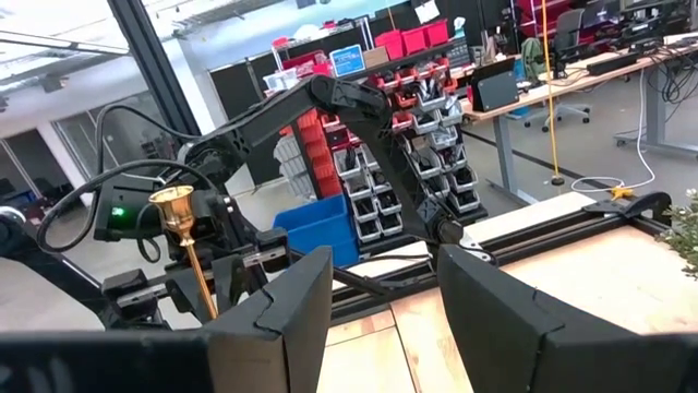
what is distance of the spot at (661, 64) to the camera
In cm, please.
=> 226.9 cm
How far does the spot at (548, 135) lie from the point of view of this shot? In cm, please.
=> 359.4 cm
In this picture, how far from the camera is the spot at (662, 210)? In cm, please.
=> 66.3 cm
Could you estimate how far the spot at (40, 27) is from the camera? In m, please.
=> 3.459 m
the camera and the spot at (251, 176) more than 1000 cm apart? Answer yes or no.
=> No
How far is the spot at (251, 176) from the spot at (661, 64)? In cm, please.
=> 424.4 cm
